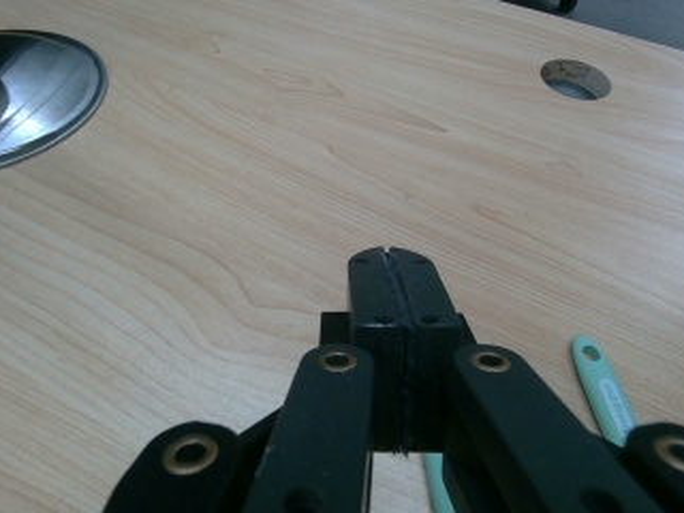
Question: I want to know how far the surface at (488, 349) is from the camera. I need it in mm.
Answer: 76

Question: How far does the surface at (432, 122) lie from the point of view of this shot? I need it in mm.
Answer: 291

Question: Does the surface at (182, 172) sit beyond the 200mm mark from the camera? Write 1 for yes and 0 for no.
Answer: 1

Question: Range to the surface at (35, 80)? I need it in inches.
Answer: 11.5

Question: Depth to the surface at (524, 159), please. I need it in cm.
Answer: 27.5

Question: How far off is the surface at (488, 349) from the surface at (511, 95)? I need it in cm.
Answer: 28.3

